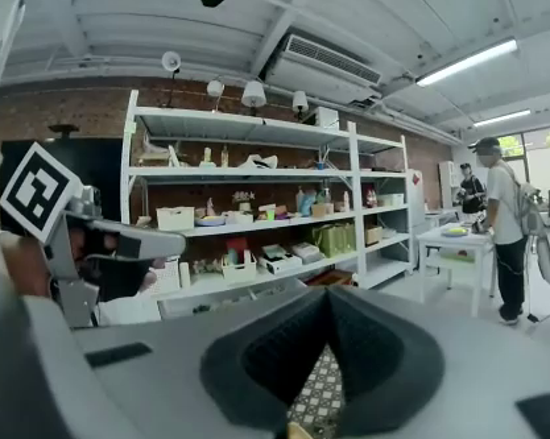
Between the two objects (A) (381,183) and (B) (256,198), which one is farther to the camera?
(A) (381,183)

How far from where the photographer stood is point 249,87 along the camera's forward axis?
4.928 ft

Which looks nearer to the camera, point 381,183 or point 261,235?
point 261,235

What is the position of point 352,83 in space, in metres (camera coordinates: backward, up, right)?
(-1.929, 1.639, 0.875)

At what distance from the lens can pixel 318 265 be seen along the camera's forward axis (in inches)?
70.64

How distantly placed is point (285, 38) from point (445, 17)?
1.651m

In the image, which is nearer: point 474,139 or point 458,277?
point 458,277

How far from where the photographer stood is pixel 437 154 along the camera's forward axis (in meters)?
3.819

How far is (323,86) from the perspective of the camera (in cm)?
201.7

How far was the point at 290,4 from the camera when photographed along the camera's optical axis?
100.5cm

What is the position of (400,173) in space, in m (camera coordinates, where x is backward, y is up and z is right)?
(-2.177, 0.570, 1.596)

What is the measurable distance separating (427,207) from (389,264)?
7.485 feet

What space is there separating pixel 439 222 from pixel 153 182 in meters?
4.362

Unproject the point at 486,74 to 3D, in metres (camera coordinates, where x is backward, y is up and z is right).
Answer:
(-1.361, 2.061, 2.959)

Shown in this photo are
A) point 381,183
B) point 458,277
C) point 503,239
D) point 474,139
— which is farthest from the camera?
point 474,139

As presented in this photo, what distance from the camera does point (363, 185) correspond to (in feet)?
8.641

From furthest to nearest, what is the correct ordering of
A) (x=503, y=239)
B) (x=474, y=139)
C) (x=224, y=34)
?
(x=474, y=139)
(x=224, y=34)
(x=503, y=239)

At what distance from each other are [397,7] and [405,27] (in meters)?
0.303

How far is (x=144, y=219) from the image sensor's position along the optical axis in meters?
1.352

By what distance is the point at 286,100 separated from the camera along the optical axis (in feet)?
7.296

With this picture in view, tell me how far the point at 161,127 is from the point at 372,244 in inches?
93.20

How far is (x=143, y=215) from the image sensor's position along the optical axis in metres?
1.752

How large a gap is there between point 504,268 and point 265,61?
2.932 meters
